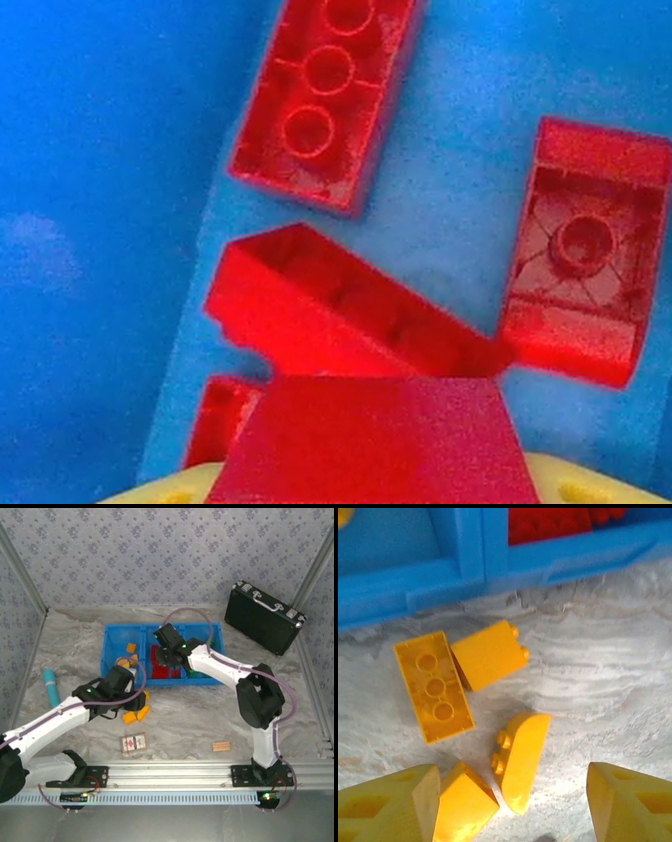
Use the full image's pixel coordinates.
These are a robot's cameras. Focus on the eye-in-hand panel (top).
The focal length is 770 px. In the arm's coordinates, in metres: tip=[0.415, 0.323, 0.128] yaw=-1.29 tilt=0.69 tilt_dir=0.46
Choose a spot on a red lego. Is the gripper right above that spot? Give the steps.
Red lego: pixel (371, 499)
Spot straight below the gripper: (371, 502)
Gap right in the picture ≈ 0.004 m
Gap up in the picture ≈ 0.004 m
Picture right, in the arm's axes = (cos(yaw), sin(yaw)) = (cos(-1.29), sin(-1.29)) = (0.277, -0.961)
Picture up, in the arm's axes = (-sin(yaw), cos(yaw)) = (0.961, 0.277)
Move = gap right × picture right + gap up × picture up = 0.004 × (0.277, -0.961) + 0.004 × (0.961, 0.277) = (0.005, -0.003) m
New position = tip + move = (0.415, 0.323) + (0.005, -0.003) = (0.420, 0.320) m
Length of the move = √(0.005² + (-0.003)²) = 0.006 m
Lined up (within 0.02 m)? 0.006 < 0.02, so yes
